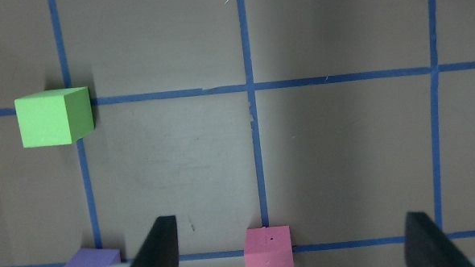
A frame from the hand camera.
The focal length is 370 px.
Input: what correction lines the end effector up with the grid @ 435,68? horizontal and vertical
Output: 21.3 centimeters right / 4.6 centimeters up
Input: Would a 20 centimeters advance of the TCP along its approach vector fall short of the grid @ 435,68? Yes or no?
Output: yes
